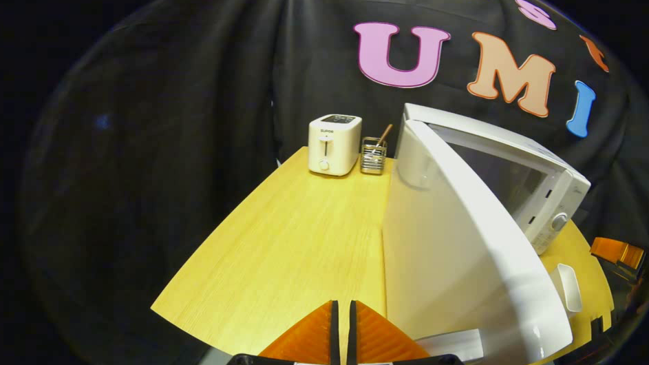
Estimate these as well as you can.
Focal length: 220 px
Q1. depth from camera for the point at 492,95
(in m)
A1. roughly 0.55 m

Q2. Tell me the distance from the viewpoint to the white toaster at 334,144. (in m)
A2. roughly 0.60 m

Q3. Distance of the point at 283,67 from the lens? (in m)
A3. roughly 0.75 m

